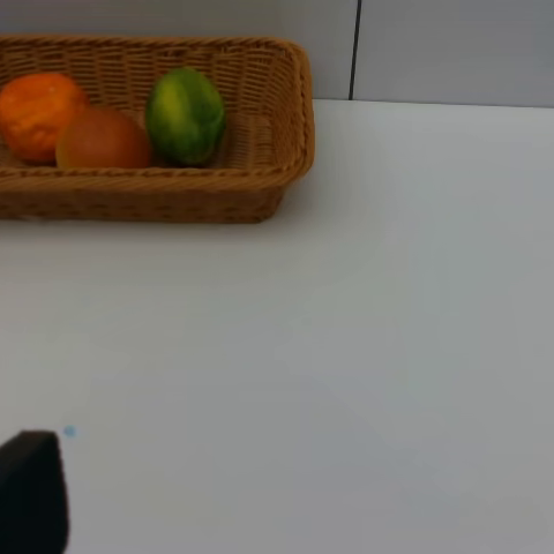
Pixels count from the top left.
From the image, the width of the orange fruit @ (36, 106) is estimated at 5.5 centimeters.
